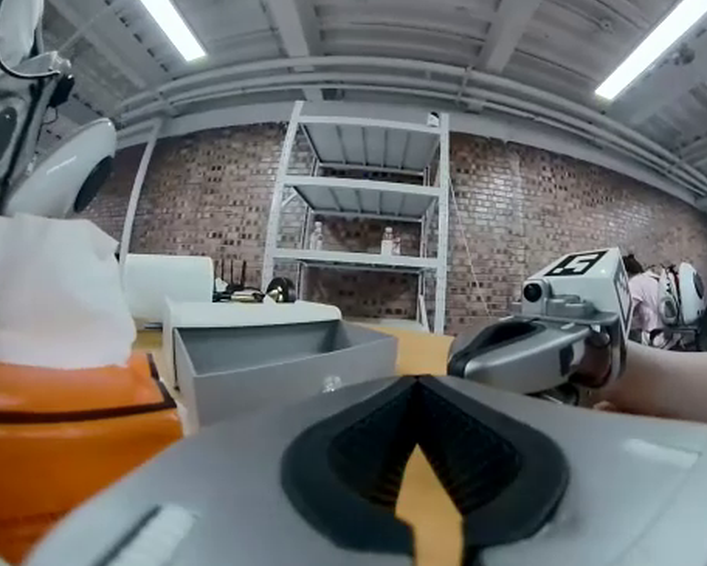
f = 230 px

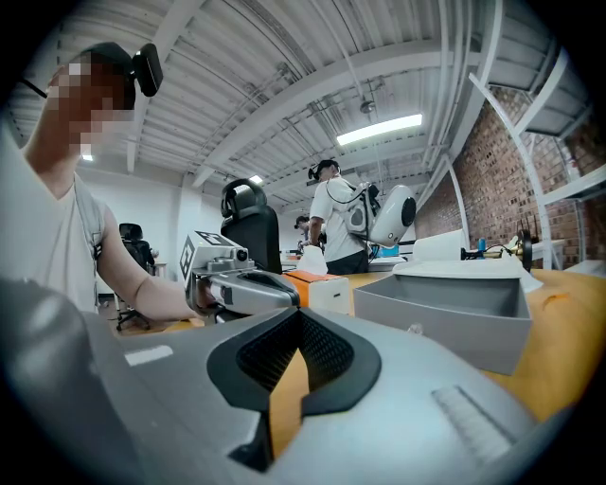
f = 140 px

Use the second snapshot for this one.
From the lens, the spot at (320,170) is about 123 cm away.
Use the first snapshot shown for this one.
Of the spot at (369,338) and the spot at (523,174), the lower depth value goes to the spot at (369,338).
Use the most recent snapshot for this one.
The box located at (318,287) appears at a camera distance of 32 cm.
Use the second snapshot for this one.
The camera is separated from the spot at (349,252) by 97 cm.
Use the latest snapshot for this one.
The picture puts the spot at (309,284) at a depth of 32 cm.
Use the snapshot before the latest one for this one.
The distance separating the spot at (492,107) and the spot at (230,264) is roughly 299 cm.
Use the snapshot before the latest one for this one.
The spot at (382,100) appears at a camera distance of 197 cm.
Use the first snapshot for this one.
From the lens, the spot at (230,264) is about 208 cm away.
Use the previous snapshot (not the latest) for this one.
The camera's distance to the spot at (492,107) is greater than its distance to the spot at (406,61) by 35 cm.
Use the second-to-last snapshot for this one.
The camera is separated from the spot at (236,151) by 211 cm.
